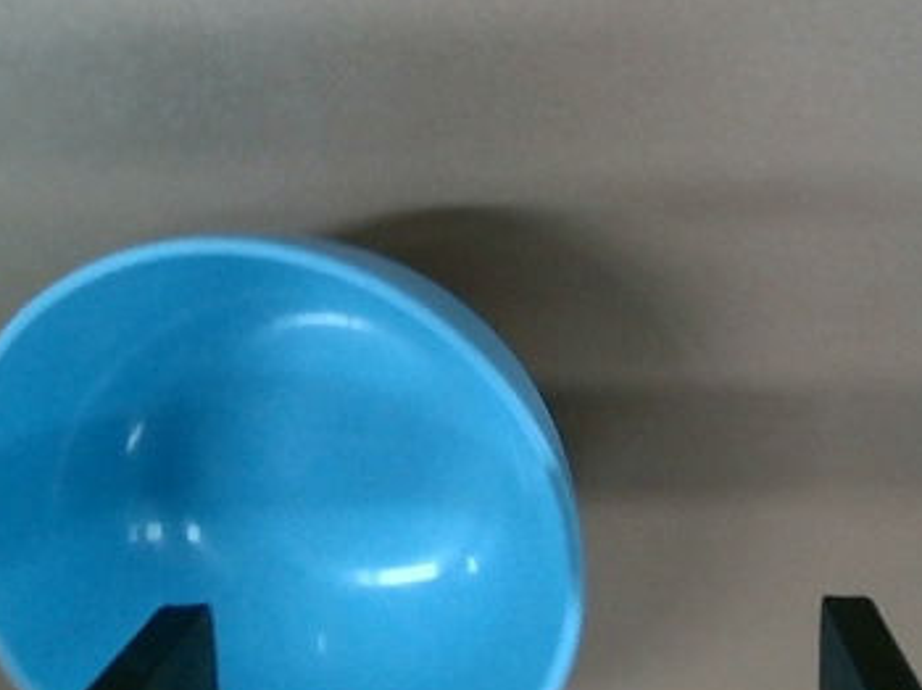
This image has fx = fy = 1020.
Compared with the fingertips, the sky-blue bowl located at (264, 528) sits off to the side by 72 millimeters to the left.
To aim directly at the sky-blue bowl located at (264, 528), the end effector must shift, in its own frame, down.
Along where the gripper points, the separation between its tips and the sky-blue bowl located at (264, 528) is 93 millimeters.
